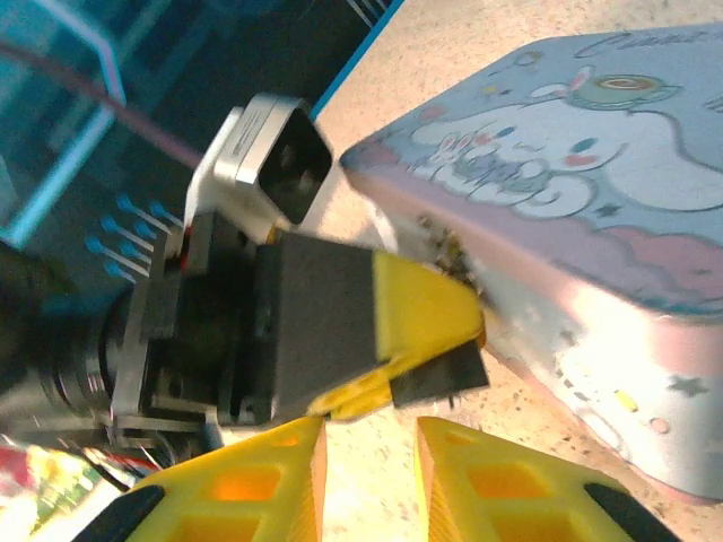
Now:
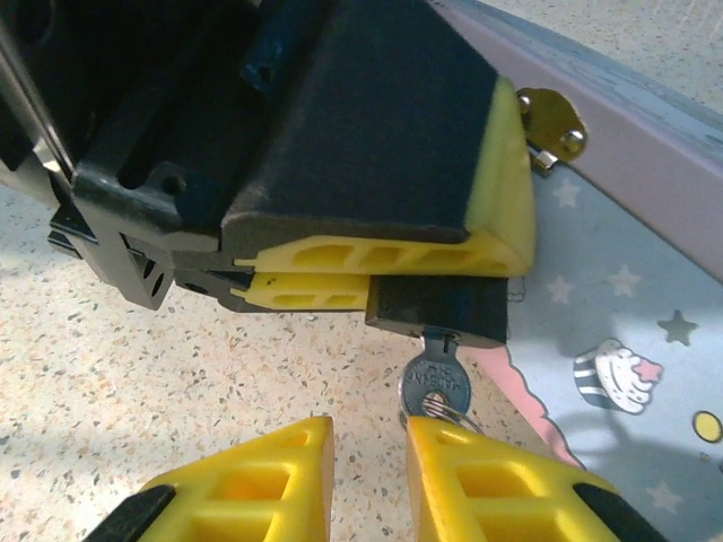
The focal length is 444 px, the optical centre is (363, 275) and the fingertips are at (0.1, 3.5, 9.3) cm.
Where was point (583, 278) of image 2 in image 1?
[519, 313]
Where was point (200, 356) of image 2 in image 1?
[382, 436]
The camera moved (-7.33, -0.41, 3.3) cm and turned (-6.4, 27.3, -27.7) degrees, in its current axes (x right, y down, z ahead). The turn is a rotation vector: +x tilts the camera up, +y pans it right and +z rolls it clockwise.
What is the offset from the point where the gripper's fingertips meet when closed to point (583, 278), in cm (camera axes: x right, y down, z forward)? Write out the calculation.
Match in image 1: (519, 313)
Lens distortion: small
Corrected for the turn = (519, 313) rotated by (6.4, -27.3, 27.7) degrees = (286, 279)
Parallax in x = 286 − 583 = -297 px
Pixels from centre = 286 − 363 = -77 px
Depth = (focal length × move right − pixels from centre × move ahead) / parallax = (444 × (-7.33) − (-77) × 3.3) / (-297) = (-3254.52 − (-254.1)) / (-297) = -3000.42 / (-297) = 10.1 cm
Right of the camera = (x − centre x) × depth / focal length = (583 − 363) × 10.1 / 444 = 5.0 cm
Down from the camera = (y − centre y) × depth / focal length = (278 − 275) × 10.1 / 444 = 0.1 cm
From the fingertips = (right, down, depth) − fingertips = (5.0, 0.1, 10.1) − (0.1, 3.5, 9.3) = (4.9, -3.4, 0.8) cm
Would the fingertips close on that exact spot? no
